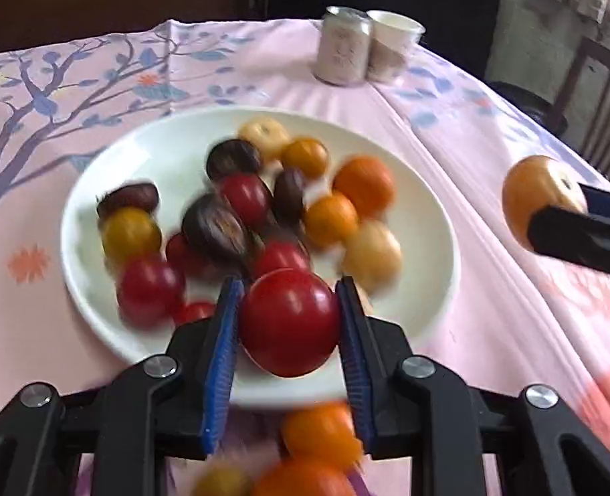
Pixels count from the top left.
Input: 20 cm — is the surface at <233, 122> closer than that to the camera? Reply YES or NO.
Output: NO.
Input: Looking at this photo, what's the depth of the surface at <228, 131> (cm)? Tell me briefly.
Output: Its depth is about 33.7 cm.
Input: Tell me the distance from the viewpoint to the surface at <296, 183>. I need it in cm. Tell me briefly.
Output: About 27.2 cm from the camera.
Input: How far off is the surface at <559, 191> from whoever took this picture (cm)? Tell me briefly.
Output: Estimated at 13.3 cm.
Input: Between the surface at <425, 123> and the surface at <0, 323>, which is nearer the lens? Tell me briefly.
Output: The surface at <0, 323> is the nearer one.
